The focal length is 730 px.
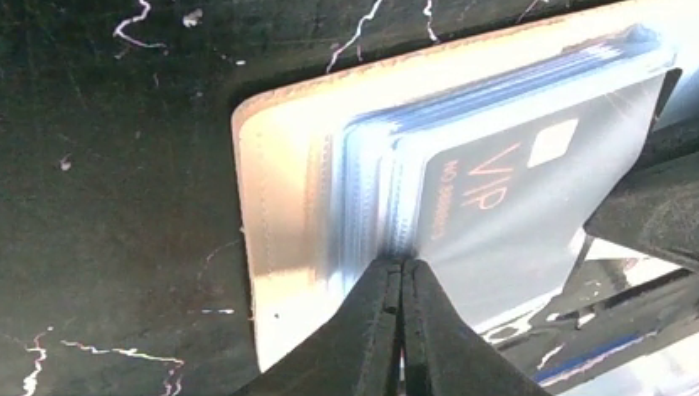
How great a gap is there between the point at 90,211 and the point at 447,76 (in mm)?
60

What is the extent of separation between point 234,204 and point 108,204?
2.2 cm

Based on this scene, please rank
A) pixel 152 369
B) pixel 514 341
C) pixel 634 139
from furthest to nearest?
pixel 514 341 → pixel 152 369 → pixel 634 139

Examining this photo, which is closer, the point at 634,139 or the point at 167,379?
the point at 634,139

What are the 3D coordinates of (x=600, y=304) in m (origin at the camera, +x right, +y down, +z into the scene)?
(0.112, 0.047, 0.318)

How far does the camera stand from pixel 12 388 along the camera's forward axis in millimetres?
150

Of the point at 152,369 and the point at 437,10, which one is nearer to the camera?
the point at 437,10

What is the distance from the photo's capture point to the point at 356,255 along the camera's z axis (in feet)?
0.472

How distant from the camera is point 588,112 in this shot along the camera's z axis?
0.132m

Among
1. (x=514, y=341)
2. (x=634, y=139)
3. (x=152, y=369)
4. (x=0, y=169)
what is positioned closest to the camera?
(x=0, y=169)

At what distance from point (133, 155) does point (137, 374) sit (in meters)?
0.078

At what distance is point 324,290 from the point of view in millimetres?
159

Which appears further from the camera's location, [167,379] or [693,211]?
[167,379]

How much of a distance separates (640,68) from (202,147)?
0.257 feet

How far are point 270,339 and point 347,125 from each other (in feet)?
0.233

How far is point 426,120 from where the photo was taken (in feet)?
0.390

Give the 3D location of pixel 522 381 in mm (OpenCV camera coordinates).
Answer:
(20, 21, 81)

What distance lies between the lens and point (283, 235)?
138 mm

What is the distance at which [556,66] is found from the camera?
125 millimetres

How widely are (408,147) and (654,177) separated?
68mm

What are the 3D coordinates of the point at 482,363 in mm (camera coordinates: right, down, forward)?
(16, 20, 88)

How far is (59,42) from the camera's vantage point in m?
0.087

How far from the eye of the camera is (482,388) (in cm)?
8.0
